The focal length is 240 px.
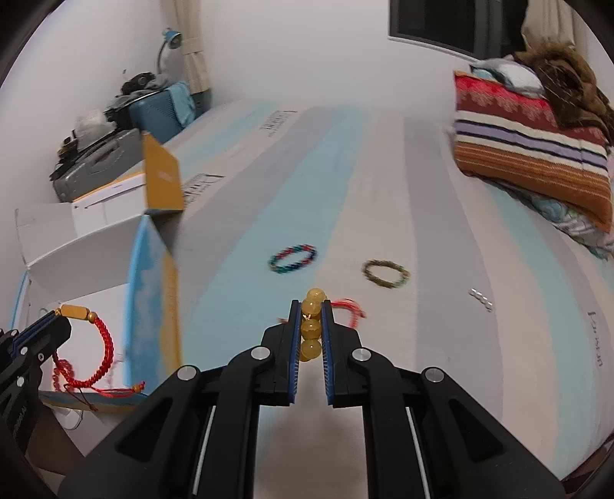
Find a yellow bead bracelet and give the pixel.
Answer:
[312, 327]

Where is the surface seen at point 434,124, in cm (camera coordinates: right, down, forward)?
(55.9, -57.8, 87.8)

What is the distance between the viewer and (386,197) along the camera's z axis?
0.518 metres

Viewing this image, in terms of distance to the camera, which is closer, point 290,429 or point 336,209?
point 290,429

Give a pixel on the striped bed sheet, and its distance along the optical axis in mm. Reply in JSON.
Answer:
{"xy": [422, 191], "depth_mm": 547}

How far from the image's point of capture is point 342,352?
0.083 meters

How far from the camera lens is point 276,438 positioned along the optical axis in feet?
0.625

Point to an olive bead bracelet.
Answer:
[385, 273]

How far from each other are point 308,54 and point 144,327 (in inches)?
48.33

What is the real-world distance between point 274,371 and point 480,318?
34.6 cm

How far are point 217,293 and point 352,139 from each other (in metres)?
0.692

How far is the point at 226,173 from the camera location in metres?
0.604

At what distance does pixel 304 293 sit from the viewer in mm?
324

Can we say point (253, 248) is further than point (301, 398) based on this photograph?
Yes

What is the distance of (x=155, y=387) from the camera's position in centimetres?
15.9

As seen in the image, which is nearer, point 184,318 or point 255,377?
point 255,377

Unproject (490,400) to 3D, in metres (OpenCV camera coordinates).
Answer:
(0.231, 0.196, 0.195)

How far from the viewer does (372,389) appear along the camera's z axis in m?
0.061

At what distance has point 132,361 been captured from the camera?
0.462ft

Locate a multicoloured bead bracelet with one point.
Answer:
(293,258)

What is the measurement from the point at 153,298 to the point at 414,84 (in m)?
1.225
